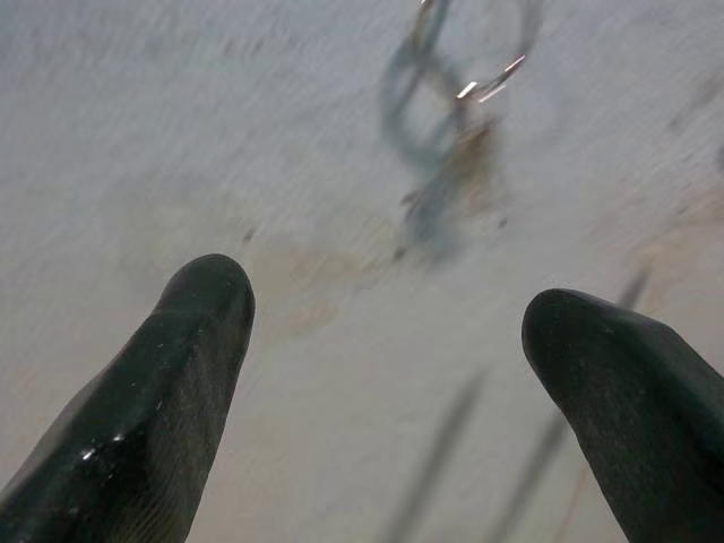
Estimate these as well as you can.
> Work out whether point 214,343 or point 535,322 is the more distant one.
Point 535,322
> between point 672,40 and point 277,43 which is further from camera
Point 672,40
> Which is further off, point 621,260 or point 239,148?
Point 621,260
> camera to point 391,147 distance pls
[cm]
17.7cm
